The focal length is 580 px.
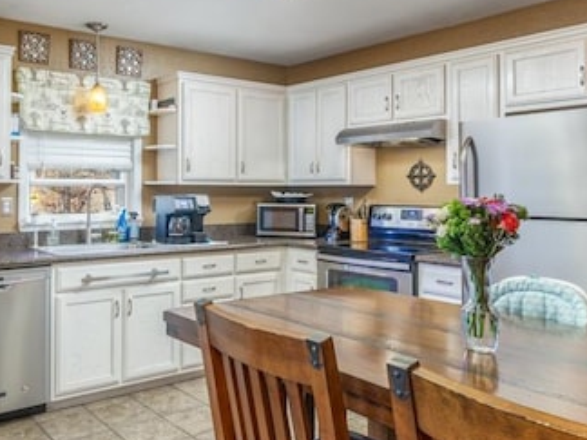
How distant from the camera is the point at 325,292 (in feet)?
8.10

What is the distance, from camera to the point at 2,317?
2.97 meters

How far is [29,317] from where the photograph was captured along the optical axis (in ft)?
10.1

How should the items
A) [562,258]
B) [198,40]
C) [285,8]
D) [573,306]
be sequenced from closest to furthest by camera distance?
[573,306] → [562,258] → [285,8] → [198,40]

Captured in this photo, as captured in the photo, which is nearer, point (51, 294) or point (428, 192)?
point (51, 294)

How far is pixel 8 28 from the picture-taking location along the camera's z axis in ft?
11.6

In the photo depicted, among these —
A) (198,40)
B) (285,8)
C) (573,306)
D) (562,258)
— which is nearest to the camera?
(573,306)

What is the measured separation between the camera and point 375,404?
1.36 meters

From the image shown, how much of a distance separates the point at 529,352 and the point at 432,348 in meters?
0.25

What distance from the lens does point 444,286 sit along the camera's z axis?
3.48 metres

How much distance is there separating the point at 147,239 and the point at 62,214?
0.66 m

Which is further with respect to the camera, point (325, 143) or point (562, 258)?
point (325, 143)

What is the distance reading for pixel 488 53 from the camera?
369cm

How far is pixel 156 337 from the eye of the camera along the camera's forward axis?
3.69 m

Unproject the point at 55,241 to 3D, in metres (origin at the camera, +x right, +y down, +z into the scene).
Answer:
(-1.63, 0.15, 3.77)

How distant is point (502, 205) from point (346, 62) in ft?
11.2

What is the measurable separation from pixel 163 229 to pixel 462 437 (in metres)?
3.50

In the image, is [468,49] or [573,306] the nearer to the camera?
[573,306]

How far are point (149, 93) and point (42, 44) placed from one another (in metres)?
0.85

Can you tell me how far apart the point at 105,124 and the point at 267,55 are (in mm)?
1545

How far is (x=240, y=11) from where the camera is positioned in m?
3.61

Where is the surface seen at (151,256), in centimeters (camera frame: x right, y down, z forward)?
(-91, 23, 363)

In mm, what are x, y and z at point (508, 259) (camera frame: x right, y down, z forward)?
(1041, 190, 3136)
